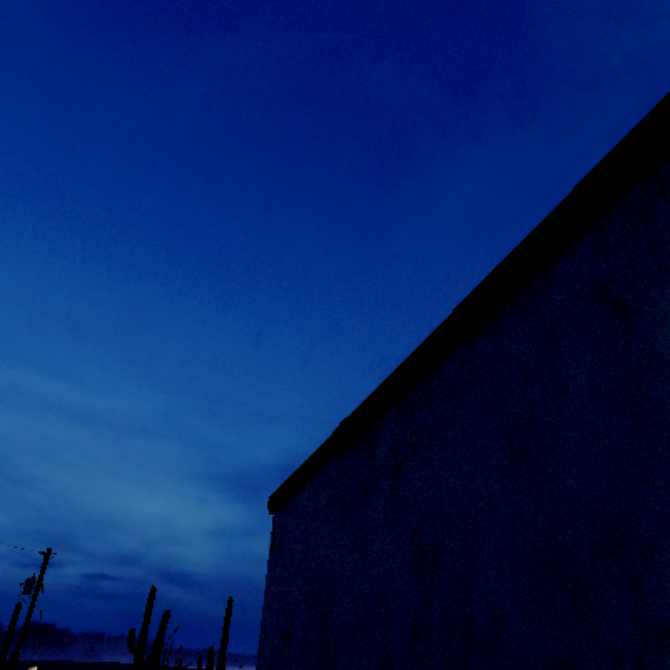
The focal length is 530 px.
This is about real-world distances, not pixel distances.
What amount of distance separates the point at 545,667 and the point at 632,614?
24.7 inches

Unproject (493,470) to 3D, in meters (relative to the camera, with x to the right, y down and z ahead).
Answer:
(1.03, 0.87, 3.28)

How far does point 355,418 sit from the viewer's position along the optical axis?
566cm

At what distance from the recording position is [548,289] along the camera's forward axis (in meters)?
3.25

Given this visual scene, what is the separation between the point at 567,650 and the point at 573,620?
15 cm

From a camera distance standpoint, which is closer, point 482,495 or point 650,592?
point 650,592

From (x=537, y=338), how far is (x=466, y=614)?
1.78 meters

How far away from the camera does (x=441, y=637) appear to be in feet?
10.9

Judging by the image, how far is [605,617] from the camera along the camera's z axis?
2205 millimetres

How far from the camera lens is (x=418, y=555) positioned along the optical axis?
3867 mm

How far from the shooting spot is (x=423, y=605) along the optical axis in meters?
3.62

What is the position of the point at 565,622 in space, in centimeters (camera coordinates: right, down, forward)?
(113, 141, 241)

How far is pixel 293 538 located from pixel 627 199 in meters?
5.78

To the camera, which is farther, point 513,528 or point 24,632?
point 24,632

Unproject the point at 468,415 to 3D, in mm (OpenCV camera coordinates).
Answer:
(980, 587, 3736)

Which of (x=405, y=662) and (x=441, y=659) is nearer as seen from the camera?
(x=441, y=659)

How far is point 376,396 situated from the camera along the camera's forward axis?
5.25 m

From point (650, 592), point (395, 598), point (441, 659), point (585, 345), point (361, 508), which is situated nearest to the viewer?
point (650, 592)

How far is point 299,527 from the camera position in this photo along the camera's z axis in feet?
22.3

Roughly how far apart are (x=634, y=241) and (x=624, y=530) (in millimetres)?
1464

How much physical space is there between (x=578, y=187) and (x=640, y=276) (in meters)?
0.79

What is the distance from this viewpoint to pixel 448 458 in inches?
151

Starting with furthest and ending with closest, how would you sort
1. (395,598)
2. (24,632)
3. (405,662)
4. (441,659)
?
(24,632), (395,598), (405,662), (441,659)
